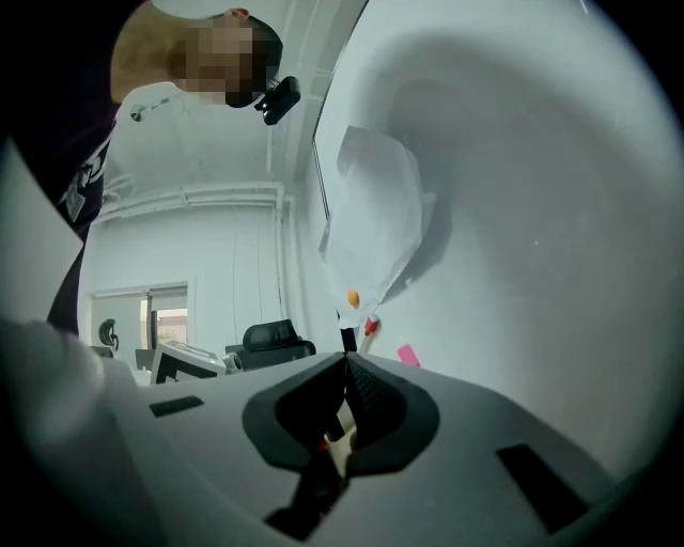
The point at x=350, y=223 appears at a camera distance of 0.8 feet.
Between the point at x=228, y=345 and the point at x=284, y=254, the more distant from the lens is the point at x=284, y=254.
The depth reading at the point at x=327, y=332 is 5.8 feet.
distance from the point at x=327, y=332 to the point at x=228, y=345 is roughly 3.6 feet
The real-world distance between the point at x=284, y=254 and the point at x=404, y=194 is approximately 6.5 feet.
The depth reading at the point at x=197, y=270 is 4.9 feet.
